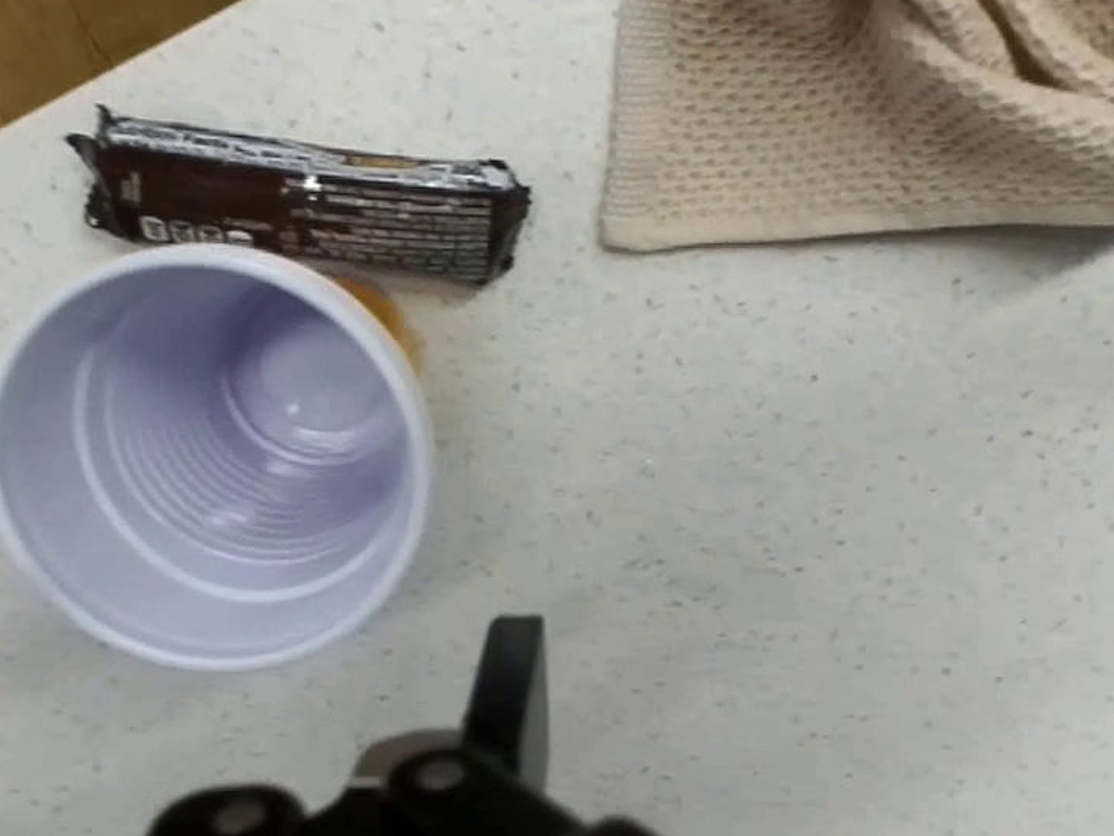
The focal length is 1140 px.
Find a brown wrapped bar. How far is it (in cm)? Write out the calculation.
Pixel: (301, 205)
Endpoints: (90, 171), (521, 229)
Size in pixels = sqrt((521 - 90)^2 + (229 - 171)^2) = 435 px
Real size: about 12.3 cm
Distance = focal length * real size / size in pixels = 1140 * 12.3 / 435 = 32.2 cm
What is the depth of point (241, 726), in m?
0.404
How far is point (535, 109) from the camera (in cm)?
34.4
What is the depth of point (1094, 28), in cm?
30.8
